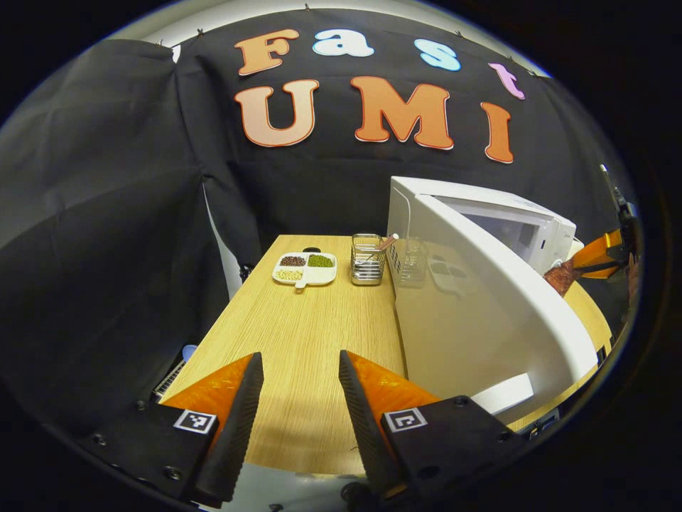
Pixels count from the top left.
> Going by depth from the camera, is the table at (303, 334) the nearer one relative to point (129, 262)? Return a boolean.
True
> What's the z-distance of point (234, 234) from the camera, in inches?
35.9 in.
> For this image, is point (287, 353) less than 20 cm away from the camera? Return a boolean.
False
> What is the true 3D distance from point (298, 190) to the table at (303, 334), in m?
0.633 m.
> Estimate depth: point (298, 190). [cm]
81.9 cm.
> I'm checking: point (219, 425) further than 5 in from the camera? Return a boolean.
False
